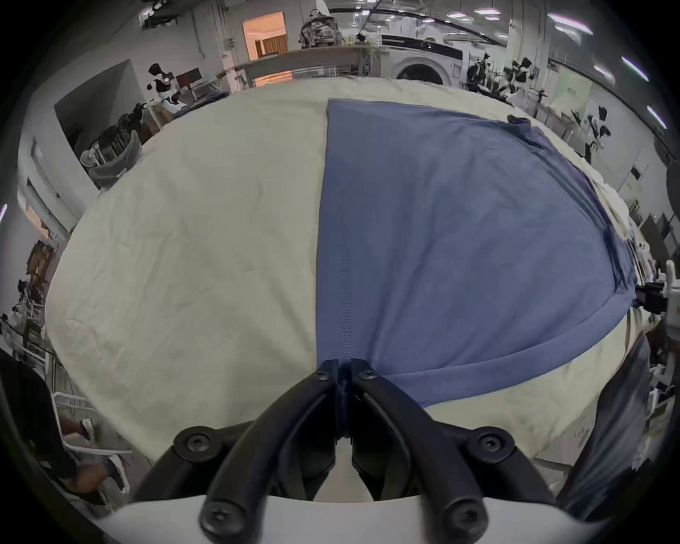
camera depth of pixel column 435, row 107 (m) = 0.289
depth to pixel column 406, row 103 (m) = 0.295
distance from camera to pixel column 191, row 163 (m) = 0.206
depth reading for pixel column 257, row 131 (m) = 0.233
pixel column 289, row 111 or pixel column 205, row 148 farther away = pixel column 289, row 111
spatial distance pixel column 406, row 103 to pixel column 257, row 131 (m) = 0.292
pixel column 209, row 156 distance from lens (m) = 0.210
